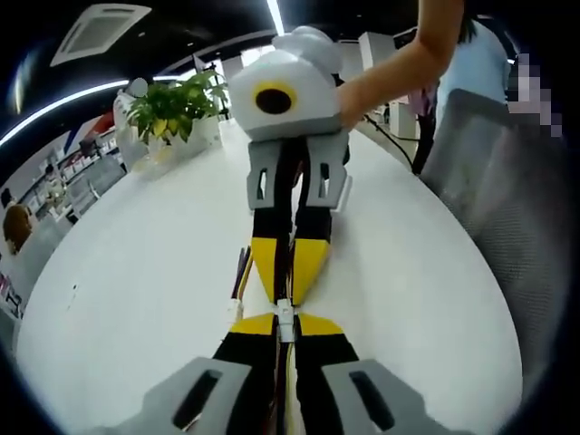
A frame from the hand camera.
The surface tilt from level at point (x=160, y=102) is 82 deg.
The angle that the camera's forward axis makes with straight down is 53 deg.
